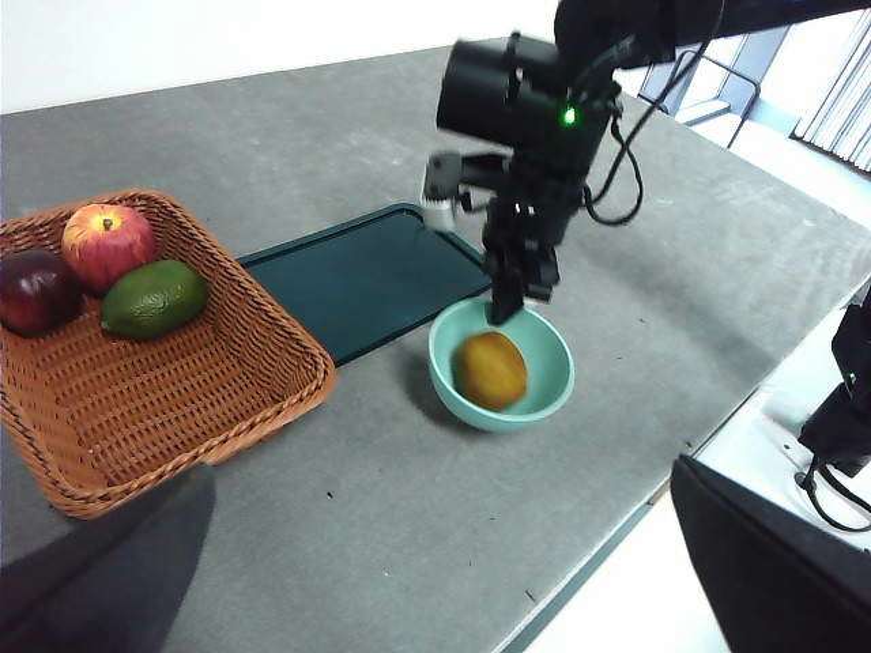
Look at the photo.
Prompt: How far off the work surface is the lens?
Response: 41.2 centimeters

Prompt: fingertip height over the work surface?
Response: 30.7 centimeters

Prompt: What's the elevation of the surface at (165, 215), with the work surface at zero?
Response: 5.4 centimeters

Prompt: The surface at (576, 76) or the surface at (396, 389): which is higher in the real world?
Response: the surface at (576, 76)

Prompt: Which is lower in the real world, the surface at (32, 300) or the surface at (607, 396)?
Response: the surface at (607, 396)

